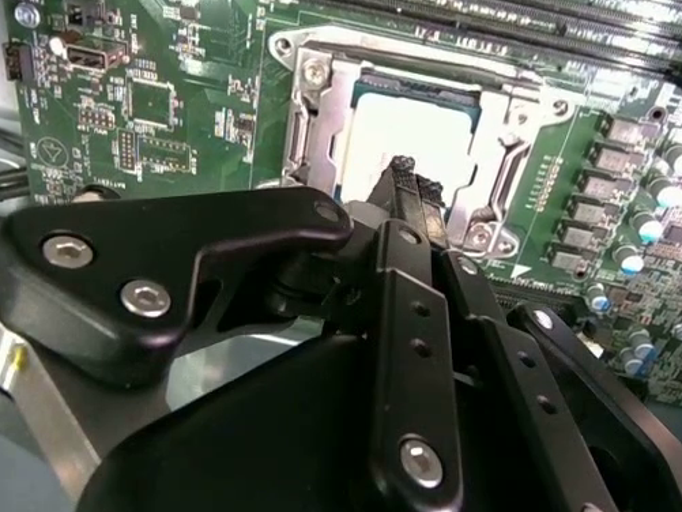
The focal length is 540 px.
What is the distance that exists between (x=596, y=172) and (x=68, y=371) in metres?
0.172

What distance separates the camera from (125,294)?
0.235 ft

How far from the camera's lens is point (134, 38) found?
0.598 feet

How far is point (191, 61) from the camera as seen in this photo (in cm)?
18.4

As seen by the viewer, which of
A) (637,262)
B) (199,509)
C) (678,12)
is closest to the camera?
(199,509)

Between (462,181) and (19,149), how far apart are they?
17.9cm

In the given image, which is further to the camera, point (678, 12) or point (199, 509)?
point (678, 12)

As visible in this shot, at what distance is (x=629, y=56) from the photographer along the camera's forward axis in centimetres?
16.1

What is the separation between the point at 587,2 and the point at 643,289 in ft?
0.372

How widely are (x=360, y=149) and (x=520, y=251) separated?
7.5cm

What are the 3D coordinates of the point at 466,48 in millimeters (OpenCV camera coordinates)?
(40, -66, 168)

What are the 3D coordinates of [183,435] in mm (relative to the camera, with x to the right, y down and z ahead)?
(-18, 20, 63)

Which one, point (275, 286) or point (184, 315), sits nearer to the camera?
point (184, 315)

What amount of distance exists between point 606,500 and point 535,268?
0.490 ft

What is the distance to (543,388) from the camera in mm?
86

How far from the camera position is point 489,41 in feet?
0.544

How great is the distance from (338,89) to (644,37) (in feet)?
0.315

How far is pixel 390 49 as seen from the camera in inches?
6.73

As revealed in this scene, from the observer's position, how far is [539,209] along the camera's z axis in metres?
0.196

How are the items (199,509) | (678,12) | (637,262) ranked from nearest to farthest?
1. (199,509)
2. (678,12)
3. (637,262)

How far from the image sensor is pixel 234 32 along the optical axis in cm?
17.6

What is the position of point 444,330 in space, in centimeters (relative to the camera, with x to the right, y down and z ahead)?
(1.7, 1.2, 9.0)
